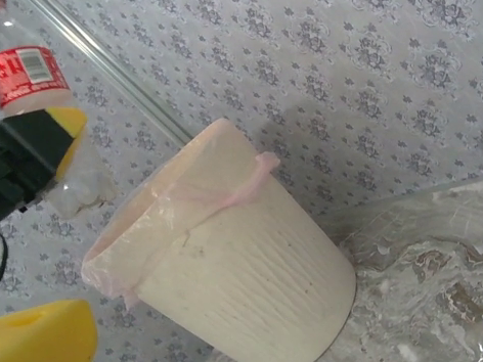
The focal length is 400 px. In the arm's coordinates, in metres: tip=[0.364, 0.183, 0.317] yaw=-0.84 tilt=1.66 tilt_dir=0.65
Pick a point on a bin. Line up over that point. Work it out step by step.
Bin: at (235, 265)
Spot straight below the gripper: below the image
Error right in the image ≈ -0.172 m
Error up in the image ≈ 0.326 m
Image right, in the arm's axes = (cos(yaw), sin(yaw)) = (cos(-0.84), sin(-0.84)) = (0.667, -0.745)
Image up, in the arm's axes = (-sin(yaw), cos(yaw)) = (0.745, 0.667)
Move = error right × image right + error up × image up = -0.172 × (0.667, -0.745) + 0.326 × (0.745, 0.667) = (0.128, 0.346) m
Goal = tip + move = (0.364, 0.183) + (0.128, 0.346) = (0.492, 0.529) m
Length of the move = √(0.128² + 0.346²) = 0.369 m
Lined up already (within 0.02 m)? 0.369 ≥ 0.02, so no
